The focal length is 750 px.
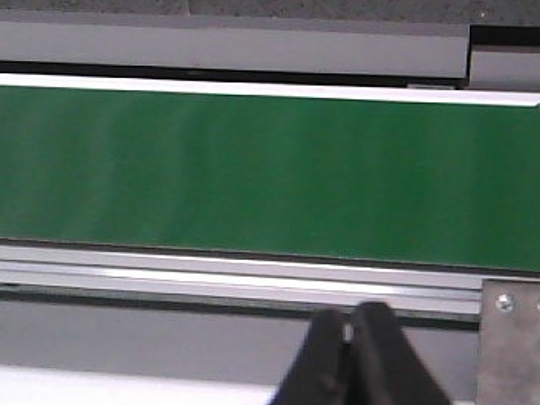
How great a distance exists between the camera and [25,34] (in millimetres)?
647

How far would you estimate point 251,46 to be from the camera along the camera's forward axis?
615 mm

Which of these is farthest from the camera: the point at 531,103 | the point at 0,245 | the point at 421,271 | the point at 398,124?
the point at 531,103

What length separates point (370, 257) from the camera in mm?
303

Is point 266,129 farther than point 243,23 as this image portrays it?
No

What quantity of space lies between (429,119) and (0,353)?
242 mm

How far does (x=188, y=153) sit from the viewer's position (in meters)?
0.385

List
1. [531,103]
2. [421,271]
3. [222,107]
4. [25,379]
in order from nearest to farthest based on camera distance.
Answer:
[421,271], [25,379], [222,107], [531,103]

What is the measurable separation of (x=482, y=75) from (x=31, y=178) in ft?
1.212

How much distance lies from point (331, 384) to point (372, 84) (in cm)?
54.6

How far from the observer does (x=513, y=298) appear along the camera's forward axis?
0.291 metres

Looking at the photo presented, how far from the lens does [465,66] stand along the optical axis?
1.935ft

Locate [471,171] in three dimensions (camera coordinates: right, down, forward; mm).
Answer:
(97, -14, 353)

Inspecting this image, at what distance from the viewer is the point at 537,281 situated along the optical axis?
11.28 inches

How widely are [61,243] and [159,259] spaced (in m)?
0.044

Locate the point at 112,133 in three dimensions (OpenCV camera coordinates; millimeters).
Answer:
(-83, -37, 407)

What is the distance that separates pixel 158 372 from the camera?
0.359 meters

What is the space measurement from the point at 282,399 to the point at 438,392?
0.018 metres

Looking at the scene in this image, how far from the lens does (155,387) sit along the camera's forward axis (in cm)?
35.2

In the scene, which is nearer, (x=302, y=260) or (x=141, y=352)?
(x=302, y=260)

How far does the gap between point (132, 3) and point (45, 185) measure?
27.6 cm

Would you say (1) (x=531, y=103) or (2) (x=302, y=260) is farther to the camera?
(1) (x=531, y=103)

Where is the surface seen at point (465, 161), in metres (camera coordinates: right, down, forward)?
(0.096, -0.020, 0.362)
